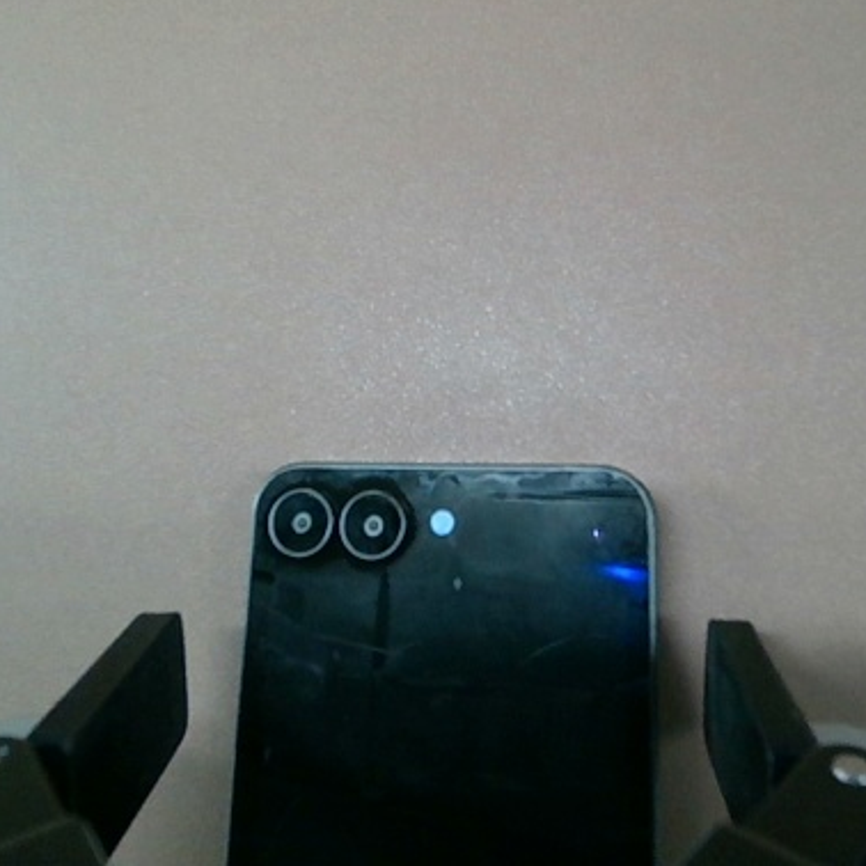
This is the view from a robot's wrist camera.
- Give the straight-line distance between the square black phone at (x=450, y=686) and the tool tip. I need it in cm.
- 0.9 centimetres
